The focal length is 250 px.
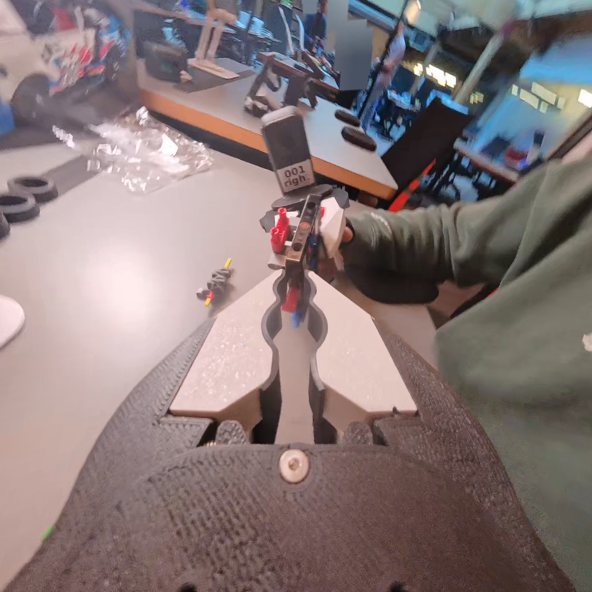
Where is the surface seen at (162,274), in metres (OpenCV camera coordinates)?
(-0.158, -0.026, 0.295)

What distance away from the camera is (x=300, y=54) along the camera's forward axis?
3.313ft

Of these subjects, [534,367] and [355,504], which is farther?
[534,367]

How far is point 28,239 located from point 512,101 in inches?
271.75

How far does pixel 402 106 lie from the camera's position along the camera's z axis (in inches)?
168.96

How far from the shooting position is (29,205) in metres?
0.279

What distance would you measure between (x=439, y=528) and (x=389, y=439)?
17mm

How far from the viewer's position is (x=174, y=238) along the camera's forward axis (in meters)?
0.343

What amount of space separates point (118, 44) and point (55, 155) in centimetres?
21.8

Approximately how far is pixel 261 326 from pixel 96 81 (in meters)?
0.580

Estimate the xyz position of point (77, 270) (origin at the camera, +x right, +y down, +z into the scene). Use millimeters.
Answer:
(-229, -26, 261)

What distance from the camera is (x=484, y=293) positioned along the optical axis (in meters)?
0.585

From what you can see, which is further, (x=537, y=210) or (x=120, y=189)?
(x=120, y=189)

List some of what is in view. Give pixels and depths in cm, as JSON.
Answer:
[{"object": "smooth grey tabletop", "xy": [106, 275], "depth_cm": 26.8}]

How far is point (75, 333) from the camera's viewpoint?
0.219m

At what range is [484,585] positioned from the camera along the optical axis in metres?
0.037

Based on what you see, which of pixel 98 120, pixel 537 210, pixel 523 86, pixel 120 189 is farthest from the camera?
pixel 523 86

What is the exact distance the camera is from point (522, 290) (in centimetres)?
25.3
